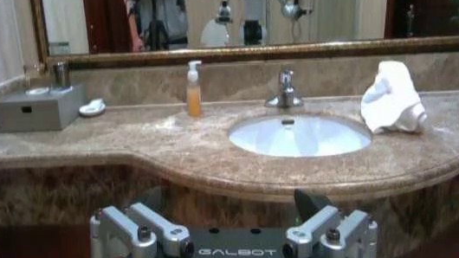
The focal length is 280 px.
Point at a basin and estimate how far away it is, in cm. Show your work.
Location: (281, 136)
Endpoints: (229, 136), (371, 136)
Span in pixels = 371 - 229 = 142 px
Real span ≈ 39.2 cm
Distance = focal length * real span / span in pixels = 280 * 39.2 / 142 = 77.3 cm
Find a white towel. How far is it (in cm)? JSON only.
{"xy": [392, 106], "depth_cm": 77.8}
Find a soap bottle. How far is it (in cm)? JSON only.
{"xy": [194, 87], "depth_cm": 93.6}
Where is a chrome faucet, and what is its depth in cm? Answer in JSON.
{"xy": [286, 99], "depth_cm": 96.4}
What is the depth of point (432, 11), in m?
1.708
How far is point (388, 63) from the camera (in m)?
0.848
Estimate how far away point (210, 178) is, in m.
0.616
